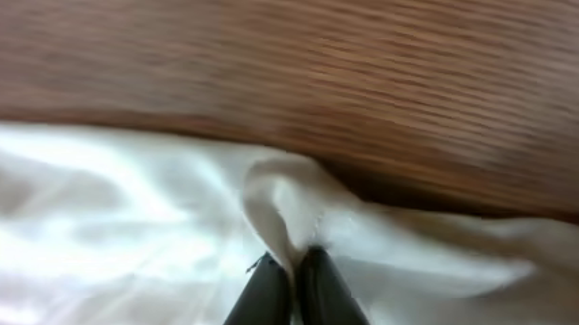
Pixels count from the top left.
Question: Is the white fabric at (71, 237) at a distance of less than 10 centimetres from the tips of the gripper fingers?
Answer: yes

